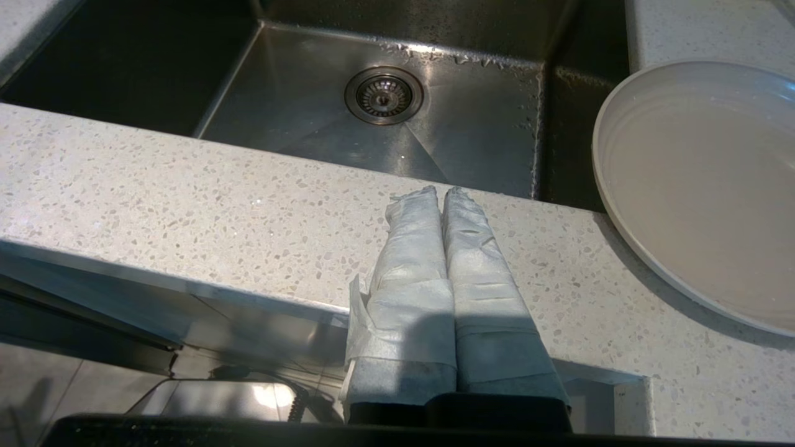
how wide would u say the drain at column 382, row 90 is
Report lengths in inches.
4.6 inches
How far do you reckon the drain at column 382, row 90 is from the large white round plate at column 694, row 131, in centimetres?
41.9 centimetres
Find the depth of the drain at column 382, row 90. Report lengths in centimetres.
59.9 centimetres
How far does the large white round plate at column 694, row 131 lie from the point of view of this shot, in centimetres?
28.2 centimetres
